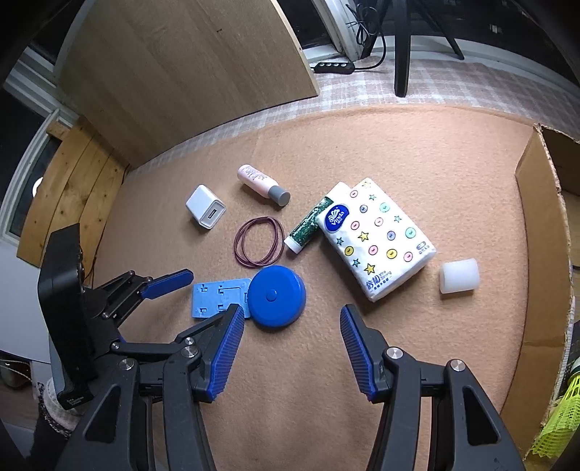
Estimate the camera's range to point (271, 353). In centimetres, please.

17.3 cm.

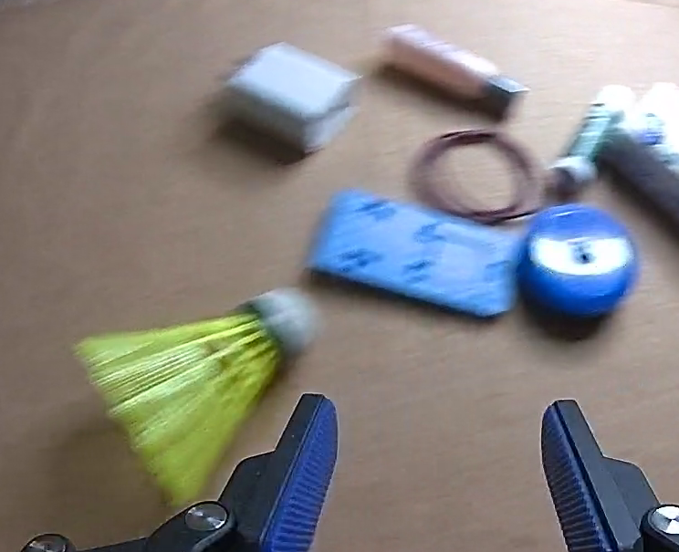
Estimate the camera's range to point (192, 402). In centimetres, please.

16.0 cm.

